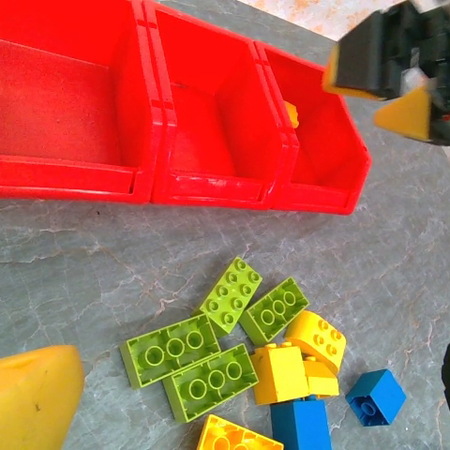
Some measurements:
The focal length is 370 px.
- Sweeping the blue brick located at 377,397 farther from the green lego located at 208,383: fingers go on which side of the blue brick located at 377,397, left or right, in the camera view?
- left
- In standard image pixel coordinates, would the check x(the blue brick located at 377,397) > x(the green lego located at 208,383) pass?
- yes
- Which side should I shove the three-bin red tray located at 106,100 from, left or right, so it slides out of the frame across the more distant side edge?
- left
